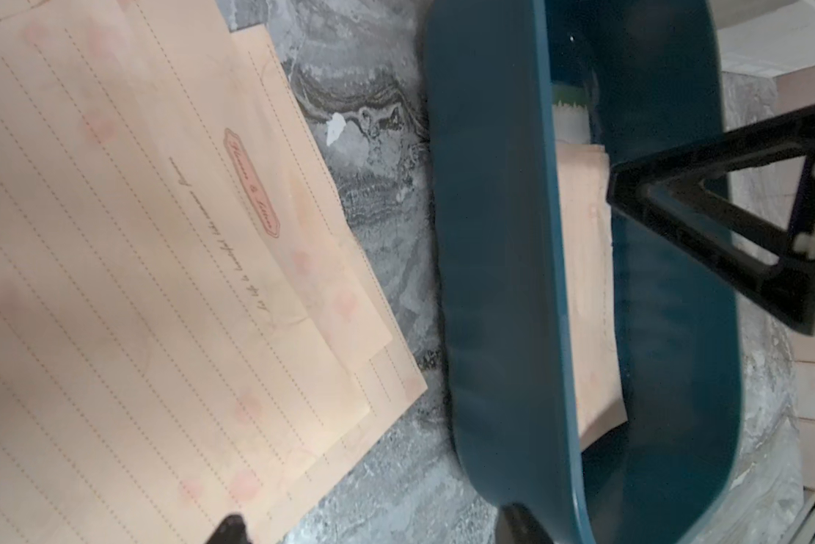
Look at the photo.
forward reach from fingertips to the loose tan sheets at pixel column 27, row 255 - 46 millimeters
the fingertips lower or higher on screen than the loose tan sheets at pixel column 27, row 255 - lower
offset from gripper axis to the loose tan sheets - left: 86 millimeters and up: 31 millimeters
